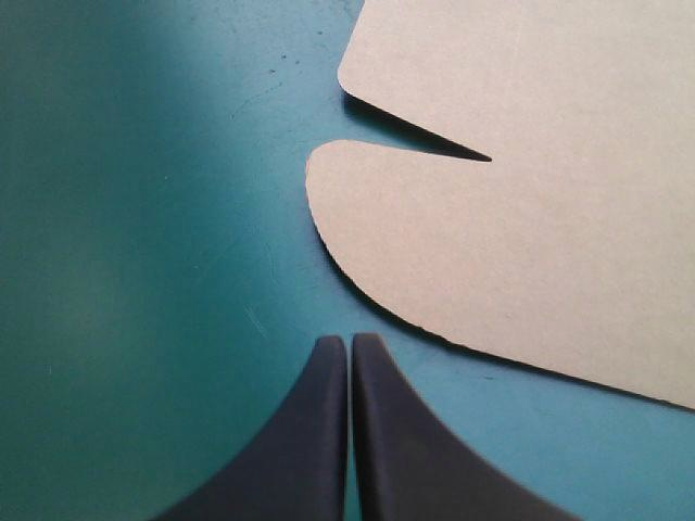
the depth at the spot at [514, 74]? A rough figure will do. Reply in plain English.
Looks like 12 in.
Can the camera see the bare teal-green cover right now?
yes
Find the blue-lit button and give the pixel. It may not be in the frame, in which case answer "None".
None
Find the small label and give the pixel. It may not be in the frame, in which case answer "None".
None
Could you tell me how far apart the spot at [87, 136] and the spot at [247, 81] really are? A rough figure will do. Reply in plain English.
That's roughly 4 in.
